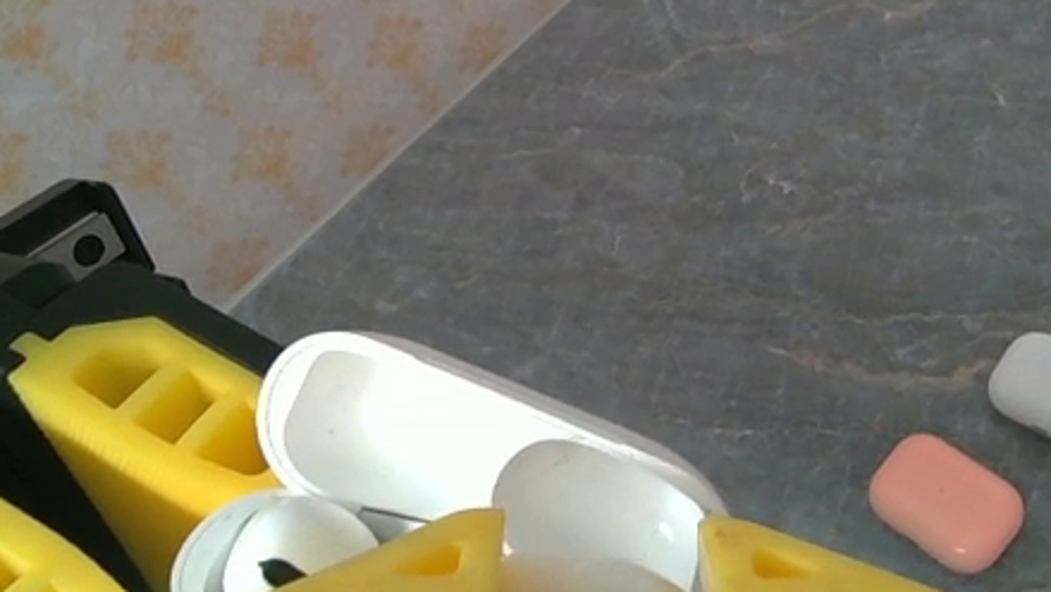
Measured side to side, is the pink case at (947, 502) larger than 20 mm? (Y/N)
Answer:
Y.
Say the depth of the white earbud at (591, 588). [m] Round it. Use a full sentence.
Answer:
From the viewpoint of this photo, the white earbud at (591, 588) is 0.09 m away.
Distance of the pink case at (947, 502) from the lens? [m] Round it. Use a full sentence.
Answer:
The distance between the lens and the pink case at (947, 502) is 0.39 m.
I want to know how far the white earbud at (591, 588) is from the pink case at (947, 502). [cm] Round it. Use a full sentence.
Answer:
Measured point to point, the white earbud at (591, 588) and the pink case at (947, 502) are 35 cm apart.
